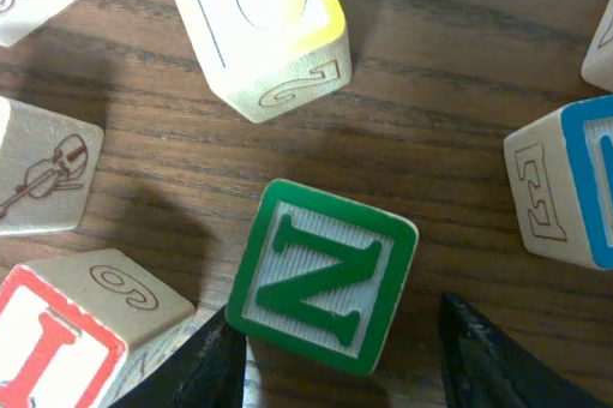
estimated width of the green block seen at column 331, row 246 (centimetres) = 3.1
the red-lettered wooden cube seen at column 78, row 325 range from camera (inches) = 3.0
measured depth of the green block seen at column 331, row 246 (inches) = 2.9
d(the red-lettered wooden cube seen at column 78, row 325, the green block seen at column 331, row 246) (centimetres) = 5.2
